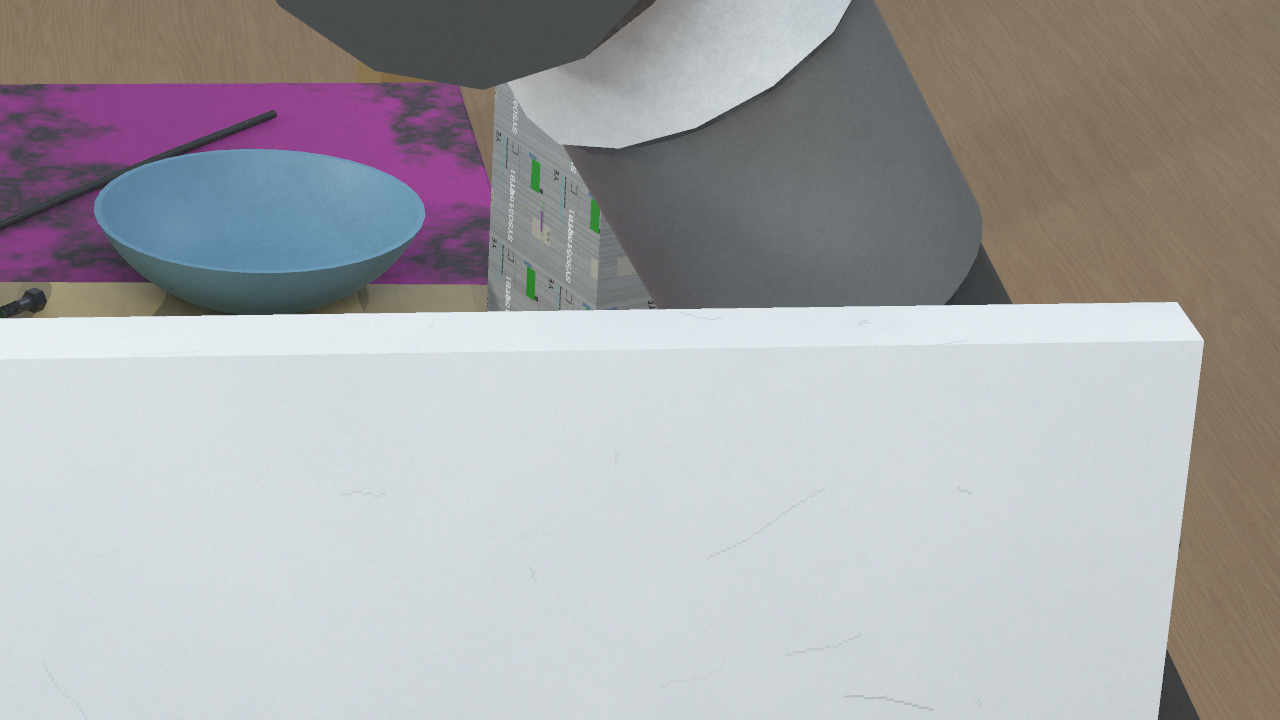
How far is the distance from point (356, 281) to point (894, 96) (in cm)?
90.4

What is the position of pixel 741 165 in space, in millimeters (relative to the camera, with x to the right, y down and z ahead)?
(21, -40, 799)

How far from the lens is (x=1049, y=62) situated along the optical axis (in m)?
3.98

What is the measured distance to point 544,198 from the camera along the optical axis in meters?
1.67

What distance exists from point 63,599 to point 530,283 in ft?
3.03

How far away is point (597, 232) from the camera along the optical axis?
5.377 ft

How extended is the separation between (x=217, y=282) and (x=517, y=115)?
5.90 inches

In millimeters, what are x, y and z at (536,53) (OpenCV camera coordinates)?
(-20, -59, 746)

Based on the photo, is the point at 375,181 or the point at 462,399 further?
the point at 375,181

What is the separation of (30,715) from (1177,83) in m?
3.24

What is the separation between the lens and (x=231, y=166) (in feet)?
5.91

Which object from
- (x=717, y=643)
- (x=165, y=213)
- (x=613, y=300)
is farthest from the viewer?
(x=165, y=213)

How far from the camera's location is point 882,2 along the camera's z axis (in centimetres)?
413.1

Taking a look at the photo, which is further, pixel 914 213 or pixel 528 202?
pixel 528 202

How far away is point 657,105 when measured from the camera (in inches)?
31.01

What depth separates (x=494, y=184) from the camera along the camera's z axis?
171.2 centimetres

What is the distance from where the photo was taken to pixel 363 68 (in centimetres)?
350.1
